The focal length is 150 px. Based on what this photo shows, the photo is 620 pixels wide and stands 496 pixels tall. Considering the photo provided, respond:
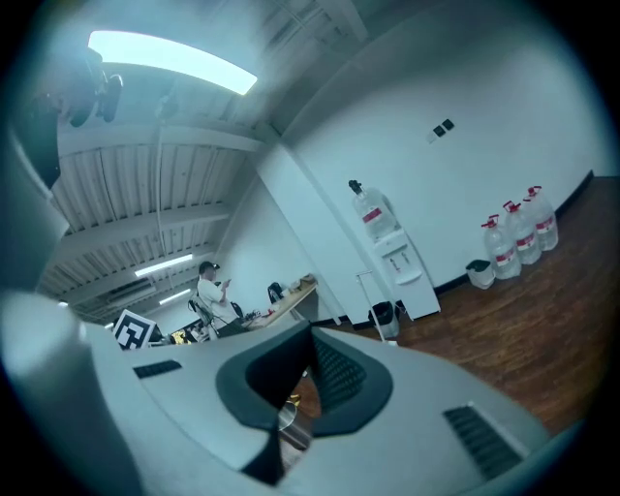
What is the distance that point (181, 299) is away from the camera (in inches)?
168.40

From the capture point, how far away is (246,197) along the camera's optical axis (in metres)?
2.51

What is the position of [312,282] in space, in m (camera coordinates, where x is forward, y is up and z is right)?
(2.020, -0.547, 0.059)

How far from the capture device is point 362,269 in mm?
1419

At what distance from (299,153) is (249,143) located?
67.1 cm

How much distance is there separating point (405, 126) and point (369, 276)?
5.045 feet

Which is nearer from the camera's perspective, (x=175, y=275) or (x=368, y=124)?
(x=368, y=124)

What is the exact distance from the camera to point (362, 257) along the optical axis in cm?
144.4

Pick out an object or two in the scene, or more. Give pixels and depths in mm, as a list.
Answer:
- trash can (385, 316): 1127 mm

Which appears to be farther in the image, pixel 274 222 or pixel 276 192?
pixel 274 222

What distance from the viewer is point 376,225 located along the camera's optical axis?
123.7cm

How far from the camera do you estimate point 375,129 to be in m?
1.18

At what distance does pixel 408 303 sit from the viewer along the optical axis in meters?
1.16

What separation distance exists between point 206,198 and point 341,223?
2.56 metres

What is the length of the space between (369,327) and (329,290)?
73.3cm

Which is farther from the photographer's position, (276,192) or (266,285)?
(266,285)

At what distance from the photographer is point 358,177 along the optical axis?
4.677 feet

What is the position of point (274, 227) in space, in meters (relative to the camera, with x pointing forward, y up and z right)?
(2.317, 0.267, -0.542)
